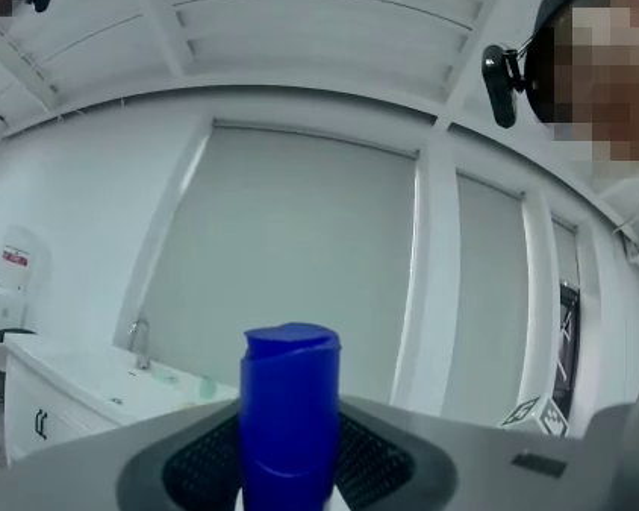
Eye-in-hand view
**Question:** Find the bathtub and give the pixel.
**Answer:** The camera can't see the bathtub from here.

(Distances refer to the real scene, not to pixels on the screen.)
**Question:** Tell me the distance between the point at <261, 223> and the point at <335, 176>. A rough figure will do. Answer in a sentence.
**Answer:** distance from the point at <261, 223> to the point at <335, 176> is roughly 0.6 metres

